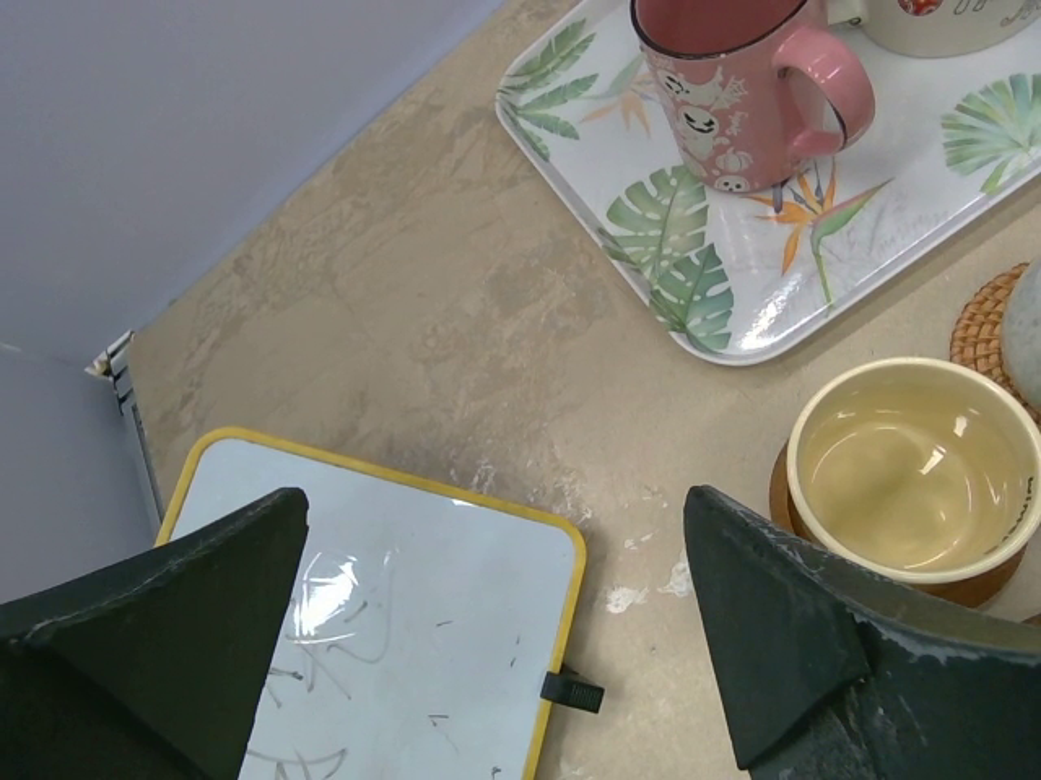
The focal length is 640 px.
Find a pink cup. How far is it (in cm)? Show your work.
Position in the image: (750, 72)
Opposite edges: (664, 107), (839, 42)
Span in pixels = sqrt((839 - 664)**2 + (107 - 42)**2) = 187 px
Real span ~ 9.1 cm
Depth = focal length * real span / span in pixels = 640 * 9.1 / 187 = 31.1 cm
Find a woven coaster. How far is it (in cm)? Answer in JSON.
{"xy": [978, 329], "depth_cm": 31.1}
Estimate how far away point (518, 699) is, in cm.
32.1
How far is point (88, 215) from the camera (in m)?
0.520
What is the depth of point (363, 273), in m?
0.500
